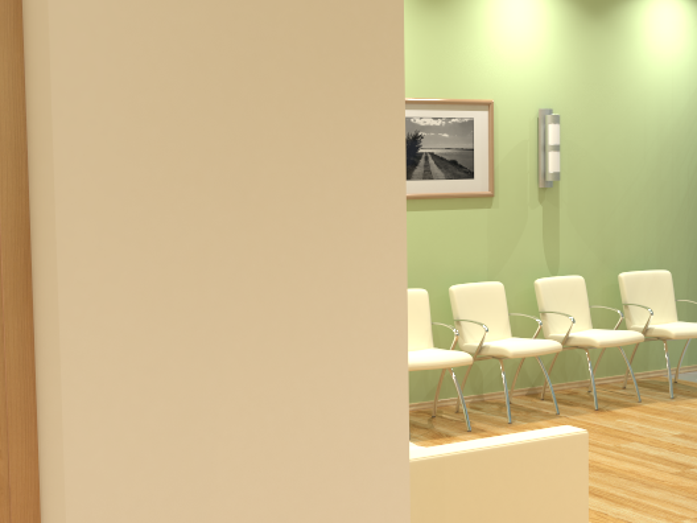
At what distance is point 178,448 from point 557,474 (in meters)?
1.69

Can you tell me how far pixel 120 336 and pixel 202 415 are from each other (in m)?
0.30

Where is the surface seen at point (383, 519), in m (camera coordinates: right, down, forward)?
(0.10, 0.71, 3.20)

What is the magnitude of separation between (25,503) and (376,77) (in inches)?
55.0

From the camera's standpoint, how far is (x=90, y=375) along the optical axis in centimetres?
275

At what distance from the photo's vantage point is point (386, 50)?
10.3 ft

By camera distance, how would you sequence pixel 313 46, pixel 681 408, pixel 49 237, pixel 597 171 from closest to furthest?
1. pixel 49 237
2. pixel 313 46
3. pixel 681 408
4. pixel 597 171

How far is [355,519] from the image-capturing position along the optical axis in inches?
124

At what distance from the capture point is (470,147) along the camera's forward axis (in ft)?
27.5

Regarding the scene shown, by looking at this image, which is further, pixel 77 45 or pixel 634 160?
pixel 634 160

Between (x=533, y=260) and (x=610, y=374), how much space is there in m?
1.21

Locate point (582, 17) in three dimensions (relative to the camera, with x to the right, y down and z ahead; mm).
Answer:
(1766, -1836, 8852)

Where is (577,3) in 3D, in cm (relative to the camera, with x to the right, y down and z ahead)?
(172, -194, 882)

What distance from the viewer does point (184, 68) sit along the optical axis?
2829 millimetres

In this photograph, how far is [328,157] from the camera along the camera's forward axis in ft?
10.0

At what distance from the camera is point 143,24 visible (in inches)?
109

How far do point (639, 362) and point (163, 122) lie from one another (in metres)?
7.19

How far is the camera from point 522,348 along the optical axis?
7.78 meters

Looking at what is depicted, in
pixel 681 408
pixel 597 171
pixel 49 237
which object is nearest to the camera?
pixel 49 237

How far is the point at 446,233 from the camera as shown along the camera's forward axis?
27.2 ft

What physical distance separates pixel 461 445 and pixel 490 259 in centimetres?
467

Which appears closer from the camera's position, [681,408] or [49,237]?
[49,237]

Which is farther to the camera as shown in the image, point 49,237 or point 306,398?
point 306,398
